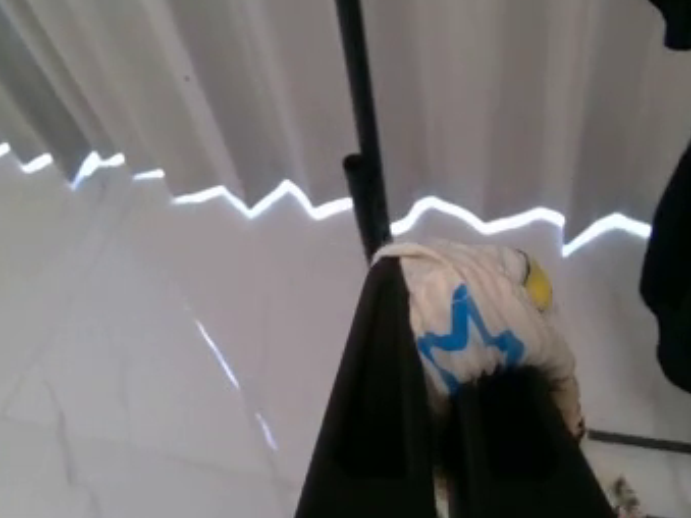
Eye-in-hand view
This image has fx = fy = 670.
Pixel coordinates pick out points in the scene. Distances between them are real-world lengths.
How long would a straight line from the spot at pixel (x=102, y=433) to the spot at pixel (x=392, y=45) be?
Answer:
0.93 m
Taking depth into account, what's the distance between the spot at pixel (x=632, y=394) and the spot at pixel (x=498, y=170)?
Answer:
0.53 m
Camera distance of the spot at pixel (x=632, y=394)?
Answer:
1.21 m
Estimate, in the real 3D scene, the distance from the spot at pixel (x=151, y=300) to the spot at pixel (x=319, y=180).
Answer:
0.46 m
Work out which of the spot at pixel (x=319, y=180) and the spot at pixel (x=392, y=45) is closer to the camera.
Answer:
the spot at pixel (x=392, y=45)
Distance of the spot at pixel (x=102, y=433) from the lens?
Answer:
1.31 m
